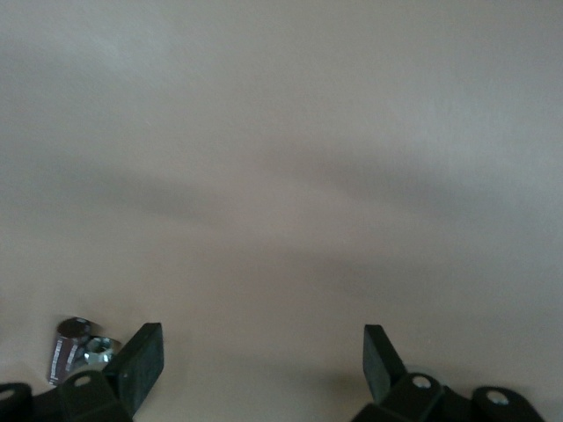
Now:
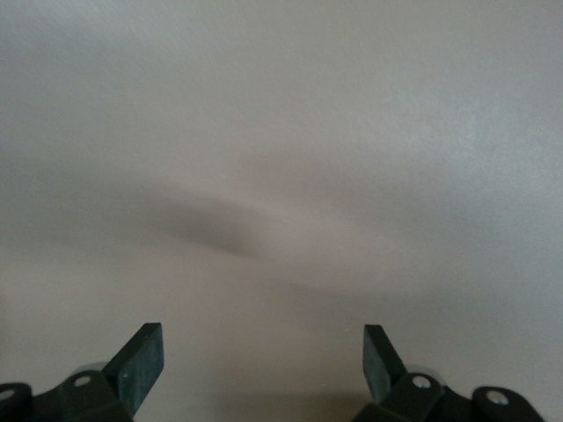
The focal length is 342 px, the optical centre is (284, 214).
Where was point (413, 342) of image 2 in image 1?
[477, 347]
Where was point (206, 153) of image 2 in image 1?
[333, 230]
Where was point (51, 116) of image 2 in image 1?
[233, 215]
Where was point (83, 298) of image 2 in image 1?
[245, 332]
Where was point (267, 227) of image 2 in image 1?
[373, 274]
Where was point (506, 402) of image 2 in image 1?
on the gripper
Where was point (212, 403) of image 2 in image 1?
[331, 401]
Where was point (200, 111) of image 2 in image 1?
[330, 204]
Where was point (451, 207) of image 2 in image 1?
[501, 251]
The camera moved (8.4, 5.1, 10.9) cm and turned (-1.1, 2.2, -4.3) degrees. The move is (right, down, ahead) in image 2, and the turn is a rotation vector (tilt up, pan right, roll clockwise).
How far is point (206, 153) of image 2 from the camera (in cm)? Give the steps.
In image 1: (333, 230)
Lens distortion: small
With the camera's turn undone = (333, 230) rotated by (1.1, -2.2, 4.3) degrees = (319, 226)
Parallax in x = 319 − 206 = 113 px
Pixels from centre = 319 − 284 = 35 px
Depth = (focal length × move right − pixels from centre × move ahead) / parallax = (342 × 8.4 − 35 × 10.9) / 113 = (2872.8 − 381.5) / 113 = 2491.3 / 113 = 22.0 cm
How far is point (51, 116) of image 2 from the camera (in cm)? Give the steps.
In image 1: (233, 215)
Lens distortion: small
With the camera's turn undone = (233, 215) rotated by (1.1, -2.2, 4.3) degrees = (220, 204)
Parallax in x = 220 − 51 = 169 px
Pixels from centre = 220 − 284 = -64 px
Depth = (focal length × move right − pixels from centre × move ahead) / parallax = (342 × 8.4 − (-64) × 10.9) / 169 = (2872.8 − (-697.6)) / 169 = 3570.4 / 169 = 21.1 cm
